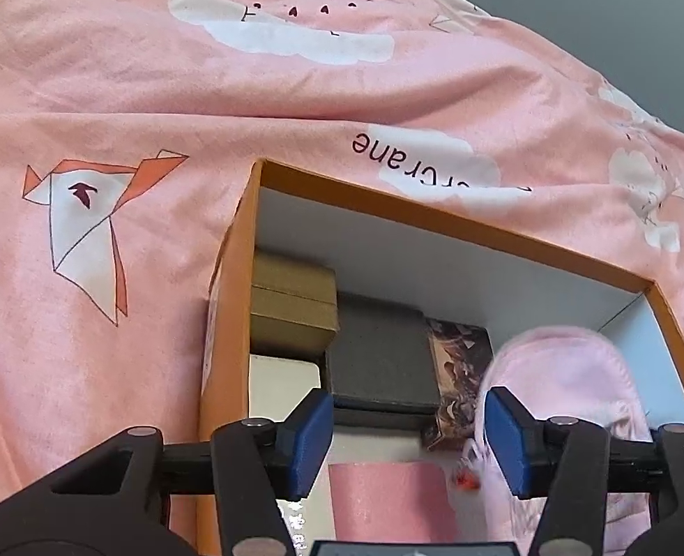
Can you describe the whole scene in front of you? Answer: I see an open box with orange-brown edges on pink fabric printed with birds and white cloud-like shapes. Inside it are several smaller boxes, a pink item and a pale pink fabric item. My dark gripper with blue pads is at the bottom of the view.
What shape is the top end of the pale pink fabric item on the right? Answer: Rounded, like an arch
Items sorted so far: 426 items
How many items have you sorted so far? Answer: I have sorted 426 items so far.
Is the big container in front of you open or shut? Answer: It is open, with its contents showing.
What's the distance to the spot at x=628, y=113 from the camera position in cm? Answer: 98.2
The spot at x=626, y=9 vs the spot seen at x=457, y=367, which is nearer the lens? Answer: spot seen at x=457, y=367
